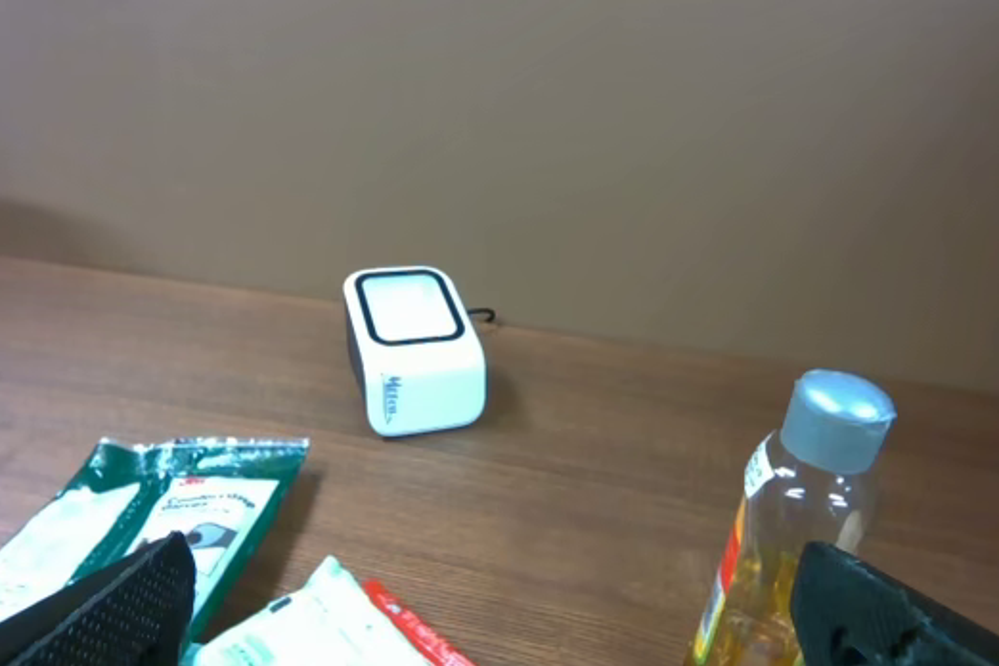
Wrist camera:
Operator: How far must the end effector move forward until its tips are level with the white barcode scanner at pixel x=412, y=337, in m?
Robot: 0.34m
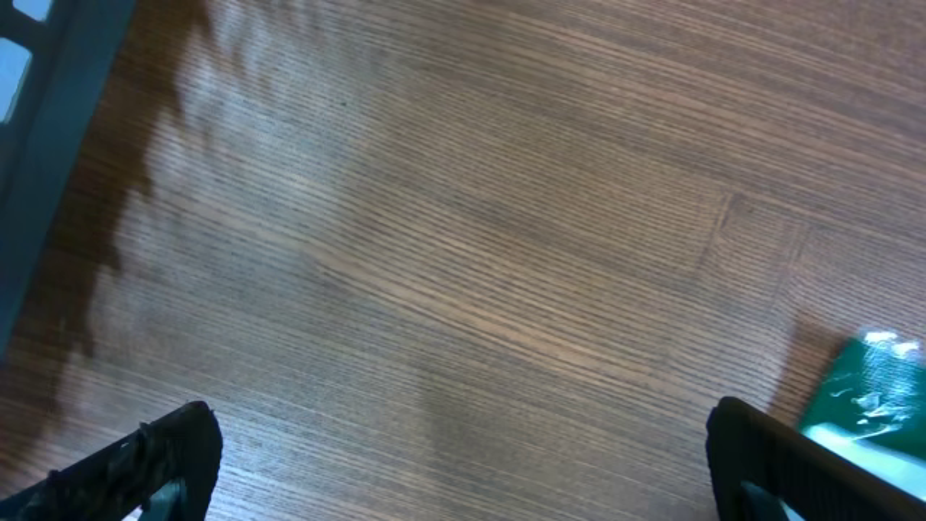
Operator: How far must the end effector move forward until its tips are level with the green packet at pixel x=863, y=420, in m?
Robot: 0.08m
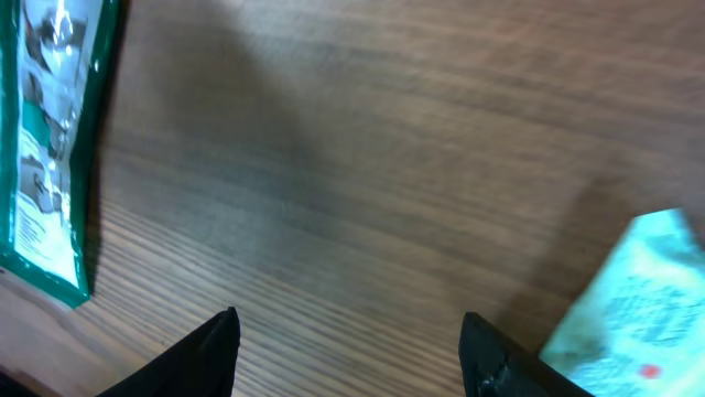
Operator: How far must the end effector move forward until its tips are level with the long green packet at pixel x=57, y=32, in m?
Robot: 0.14m
